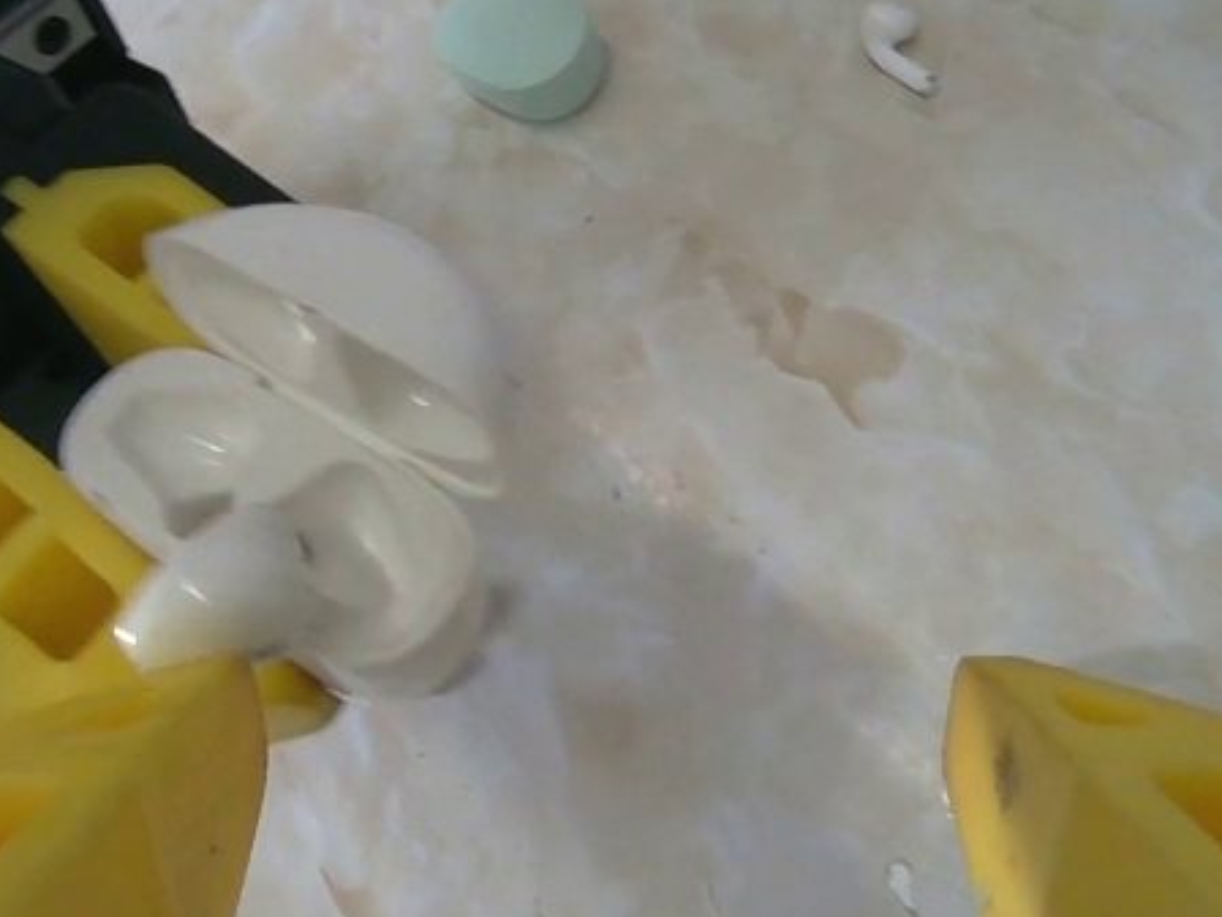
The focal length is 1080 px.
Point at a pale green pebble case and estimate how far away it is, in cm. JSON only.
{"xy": [518, 39], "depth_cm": 34.1}
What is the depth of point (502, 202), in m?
0.35
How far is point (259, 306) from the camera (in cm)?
11.1
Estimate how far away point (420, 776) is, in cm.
28.0
